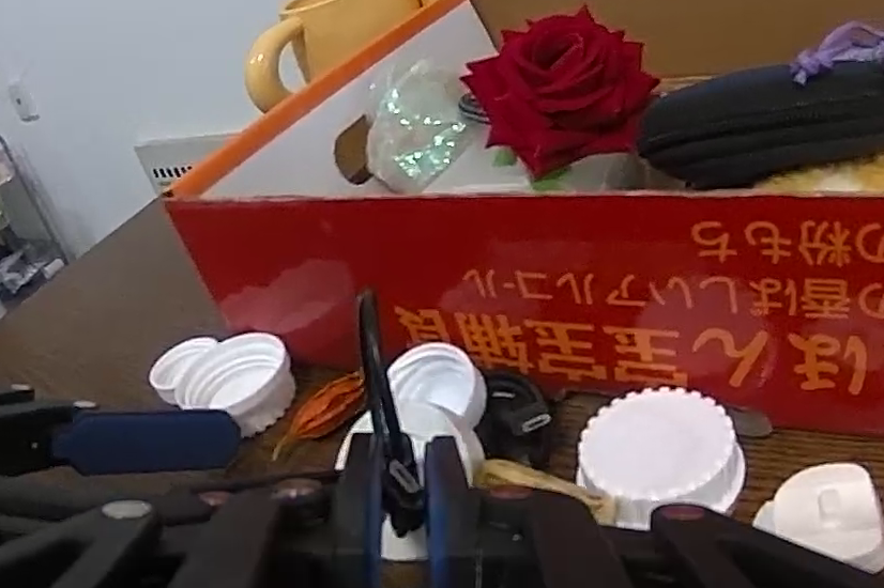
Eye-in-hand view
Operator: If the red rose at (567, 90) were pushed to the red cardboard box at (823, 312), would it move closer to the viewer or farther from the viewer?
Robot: closer
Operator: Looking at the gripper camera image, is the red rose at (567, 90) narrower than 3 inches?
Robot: yes
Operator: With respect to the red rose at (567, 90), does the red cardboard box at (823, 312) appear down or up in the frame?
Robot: down
